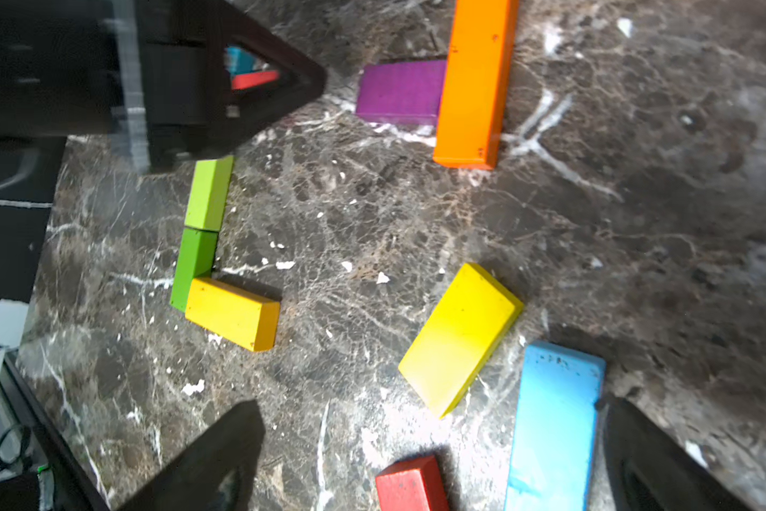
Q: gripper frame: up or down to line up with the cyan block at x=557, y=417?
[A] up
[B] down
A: B
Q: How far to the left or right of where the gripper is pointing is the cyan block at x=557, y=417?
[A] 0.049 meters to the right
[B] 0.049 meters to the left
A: A
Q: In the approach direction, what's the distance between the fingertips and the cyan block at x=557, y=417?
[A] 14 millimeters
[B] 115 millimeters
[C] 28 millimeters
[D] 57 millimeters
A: C
